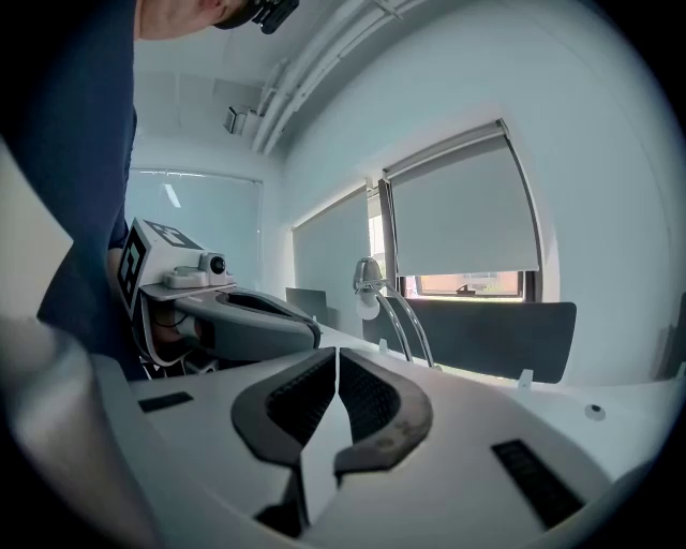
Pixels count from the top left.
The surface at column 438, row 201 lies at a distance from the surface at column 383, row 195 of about 384 millimeters.
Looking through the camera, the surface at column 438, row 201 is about 739 millimeters away.
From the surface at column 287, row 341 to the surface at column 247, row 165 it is 2409 millimeters.
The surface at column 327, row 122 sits 1181 millimeters from the camera.
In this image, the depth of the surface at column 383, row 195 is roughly 1008 millimeters.
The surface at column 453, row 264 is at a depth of 706 millimeters.
